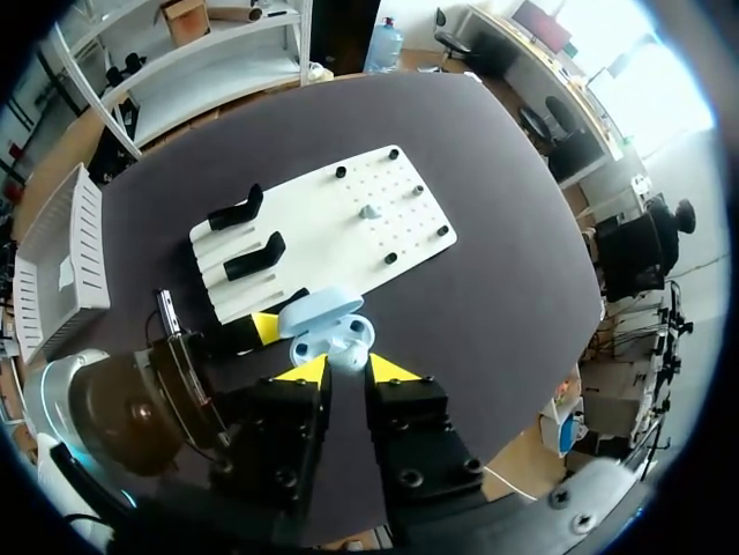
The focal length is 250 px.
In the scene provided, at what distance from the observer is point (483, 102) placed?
397 millimetres

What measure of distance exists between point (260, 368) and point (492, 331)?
29.4 cm

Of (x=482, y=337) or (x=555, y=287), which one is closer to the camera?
(x=482, y=337)

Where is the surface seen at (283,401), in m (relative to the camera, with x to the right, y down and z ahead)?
(-0.024, 0.043, 0.069)

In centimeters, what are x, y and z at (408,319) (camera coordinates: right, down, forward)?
(6.1, 5.7, 27.2)

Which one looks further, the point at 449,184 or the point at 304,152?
the point at 449,184

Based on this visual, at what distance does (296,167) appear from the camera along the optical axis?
11.34 inches

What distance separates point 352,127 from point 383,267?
8.38 inches

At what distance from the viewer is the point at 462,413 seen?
0.846ft

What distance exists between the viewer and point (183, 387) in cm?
11.1

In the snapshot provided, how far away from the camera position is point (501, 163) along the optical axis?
1.167 feet

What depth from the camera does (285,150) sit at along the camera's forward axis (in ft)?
0.954

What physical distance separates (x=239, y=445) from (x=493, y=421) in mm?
355

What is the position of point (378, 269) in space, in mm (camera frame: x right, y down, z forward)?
(25, 1, 270)

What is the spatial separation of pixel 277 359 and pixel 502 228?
358mm

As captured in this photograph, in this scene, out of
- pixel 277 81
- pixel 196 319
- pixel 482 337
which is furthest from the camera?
pixel 277 81

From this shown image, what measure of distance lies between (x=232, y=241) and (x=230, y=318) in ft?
0.282

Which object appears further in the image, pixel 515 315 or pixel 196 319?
pixel 515 315

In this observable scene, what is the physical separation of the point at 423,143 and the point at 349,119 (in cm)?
11.8

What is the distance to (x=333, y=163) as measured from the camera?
29.7 centimetres

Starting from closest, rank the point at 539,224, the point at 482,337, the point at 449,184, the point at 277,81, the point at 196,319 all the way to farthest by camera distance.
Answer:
the point at 196,319
the point at 482,337
the point at 449,184
the point at 539,224
the point at 277,81

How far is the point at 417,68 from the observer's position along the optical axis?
142.0cm

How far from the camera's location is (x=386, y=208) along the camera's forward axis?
0.286 meters
